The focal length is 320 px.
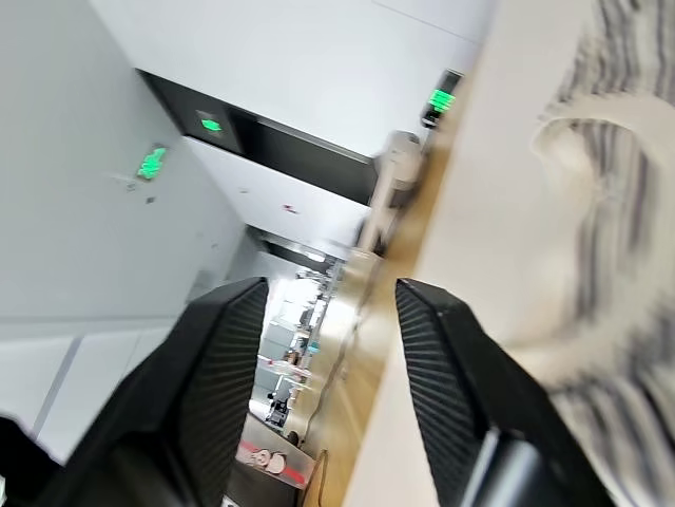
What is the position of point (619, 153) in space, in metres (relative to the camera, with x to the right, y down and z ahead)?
(0.143, -0.059, 0.161)

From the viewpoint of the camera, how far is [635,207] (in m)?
0.142

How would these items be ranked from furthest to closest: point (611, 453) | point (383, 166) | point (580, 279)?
point (383, 166), point (580, 279), point (611, 453)

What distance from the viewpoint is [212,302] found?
7.5 cm

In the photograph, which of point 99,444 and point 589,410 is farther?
point 589,410

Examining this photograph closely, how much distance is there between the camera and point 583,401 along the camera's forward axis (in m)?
0.130

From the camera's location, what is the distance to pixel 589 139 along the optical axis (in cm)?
18.6

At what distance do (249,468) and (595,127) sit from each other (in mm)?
713

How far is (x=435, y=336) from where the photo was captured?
6.9 cm

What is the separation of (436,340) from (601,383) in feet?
0.345

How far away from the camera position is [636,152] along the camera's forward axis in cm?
15.1

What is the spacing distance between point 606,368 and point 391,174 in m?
0.508

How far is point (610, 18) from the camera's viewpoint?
204 mm

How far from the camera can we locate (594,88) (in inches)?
7.71

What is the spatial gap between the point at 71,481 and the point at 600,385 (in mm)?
164

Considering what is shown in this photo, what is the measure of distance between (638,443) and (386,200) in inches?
21.46

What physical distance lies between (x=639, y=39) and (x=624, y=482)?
0.219m

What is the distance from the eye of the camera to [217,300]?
0.250 ft

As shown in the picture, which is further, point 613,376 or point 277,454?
point 277,454

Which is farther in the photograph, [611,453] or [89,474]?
[611,453]

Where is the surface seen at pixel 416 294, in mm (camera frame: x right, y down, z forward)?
(20, 6, 84)

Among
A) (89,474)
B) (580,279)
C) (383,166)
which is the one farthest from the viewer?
(383,166)

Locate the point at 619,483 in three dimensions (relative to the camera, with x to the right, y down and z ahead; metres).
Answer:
(0.094, 0.071, 0.105)
